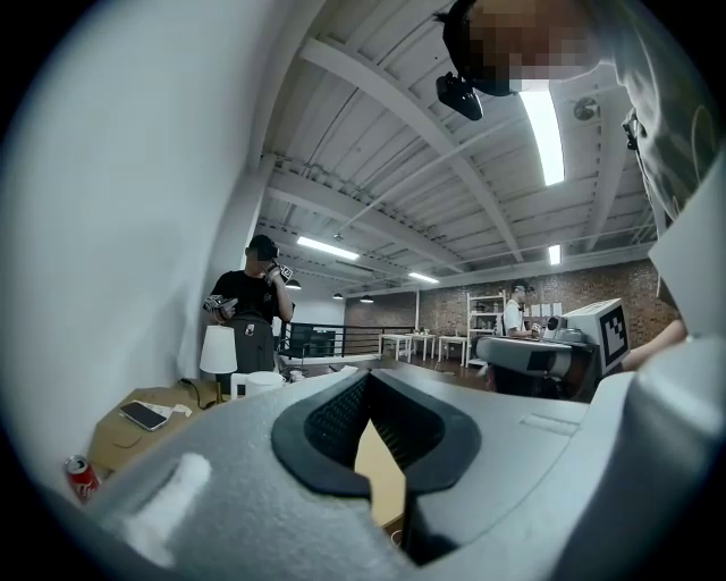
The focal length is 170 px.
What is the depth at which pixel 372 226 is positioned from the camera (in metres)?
2.600

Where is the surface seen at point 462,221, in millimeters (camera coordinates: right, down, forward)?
(1751, -1174, 2747)

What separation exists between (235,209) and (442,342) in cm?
596.8

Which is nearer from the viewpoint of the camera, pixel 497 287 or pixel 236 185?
pixel 236 185

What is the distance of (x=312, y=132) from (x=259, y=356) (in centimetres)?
204.2

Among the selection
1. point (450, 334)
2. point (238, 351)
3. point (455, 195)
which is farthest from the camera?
point (450, 334)

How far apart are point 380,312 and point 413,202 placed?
15.271 feet

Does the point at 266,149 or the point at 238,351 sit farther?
the point at 266,149

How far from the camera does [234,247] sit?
1297 millimetres

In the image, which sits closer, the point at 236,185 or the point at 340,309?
the point at 236,185

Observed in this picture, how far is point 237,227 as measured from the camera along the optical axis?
1.322 metres

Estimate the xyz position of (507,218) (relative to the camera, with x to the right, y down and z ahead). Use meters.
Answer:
(2.449, -1.178, 2.333)

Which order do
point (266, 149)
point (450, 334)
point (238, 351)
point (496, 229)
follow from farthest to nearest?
point (450, 334), point (496, 229), point (266, 149), point (238, 351)

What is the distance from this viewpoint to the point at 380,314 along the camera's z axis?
21.262 feet

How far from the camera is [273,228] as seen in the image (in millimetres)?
3512

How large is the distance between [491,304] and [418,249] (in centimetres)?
279.2

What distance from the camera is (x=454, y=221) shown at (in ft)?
9.143

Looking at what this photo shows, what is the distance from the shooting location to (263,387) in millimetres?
472

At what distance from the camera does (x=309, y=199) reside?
202.1 cm

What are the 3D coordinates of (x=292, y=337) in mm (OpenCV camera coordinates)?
(-1677, 1170, 3667)

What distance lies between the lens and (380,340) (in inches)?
204.40

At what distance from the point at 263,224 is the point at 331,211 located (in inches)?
81.17

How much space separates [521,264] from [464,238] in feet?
6.060
